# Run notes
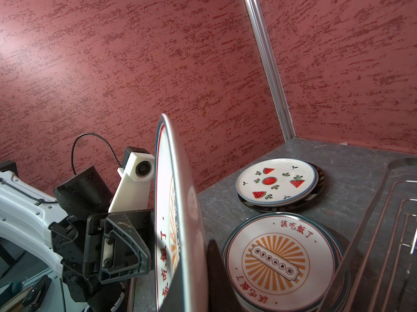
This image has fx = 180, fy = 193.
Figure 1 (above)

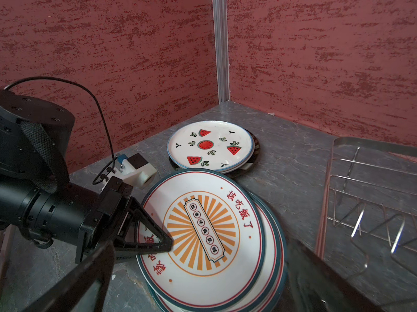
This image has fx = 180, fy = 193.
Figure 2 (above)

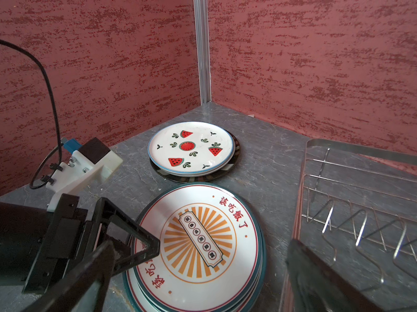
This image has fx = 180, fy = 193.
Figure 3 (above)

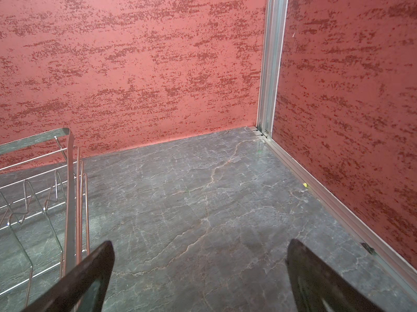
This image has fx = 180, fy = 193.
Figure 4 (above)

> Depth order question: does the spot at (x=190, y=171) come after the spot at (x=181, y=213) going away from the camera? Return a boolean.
True
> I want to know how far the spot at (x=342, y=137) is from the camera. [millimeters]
311 millimetres.
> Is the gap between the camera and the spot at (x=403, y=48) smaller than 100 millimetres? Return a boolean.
False
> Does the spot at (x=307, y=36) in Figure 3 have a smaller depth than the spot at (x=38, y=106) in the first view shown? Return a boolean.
True
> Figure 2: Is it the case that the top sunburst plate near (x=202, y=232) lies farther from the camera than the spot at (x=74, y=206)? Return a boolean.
True
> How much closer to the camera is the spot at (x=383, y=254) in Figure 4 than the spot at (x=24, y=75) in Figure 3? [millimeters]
105 millimetres.
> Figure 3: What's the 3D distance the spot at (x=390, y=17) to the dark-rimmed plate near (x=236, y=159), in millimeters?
358 millimetres.
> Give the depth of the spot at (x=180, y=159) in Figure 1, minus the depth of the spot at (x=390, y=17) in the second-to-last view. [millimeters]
-239 millimetres.
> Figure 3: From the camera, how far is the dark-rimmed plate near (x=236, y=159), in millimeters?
401 millimetres.
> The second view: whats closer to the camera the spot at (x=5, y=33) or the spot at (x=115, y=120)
The spot at (x=5, y=33).
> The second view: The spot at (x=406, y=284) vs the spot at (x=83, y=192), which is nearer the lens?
The spot at (x=83, y=192).
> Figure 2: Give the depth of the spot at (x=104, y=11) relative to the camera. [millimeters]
414 millimetres.
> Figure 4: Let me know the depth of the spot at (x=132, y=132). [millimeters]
452 millimetres.
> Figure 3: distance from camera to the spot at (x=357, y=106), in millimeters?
417 millimetres.
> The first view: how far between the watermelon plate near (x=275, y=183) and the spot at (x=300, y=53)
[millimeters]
425 millimetres.
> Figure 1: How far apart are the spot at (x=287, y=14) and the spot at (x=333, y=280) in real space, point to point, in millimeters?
678 millimetres.
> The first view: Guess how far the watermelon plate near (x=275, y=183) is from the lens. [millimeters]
497 millimetres.
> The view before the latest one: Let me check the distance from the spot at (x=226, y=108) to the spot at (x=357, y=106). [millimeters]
370 millimetres.
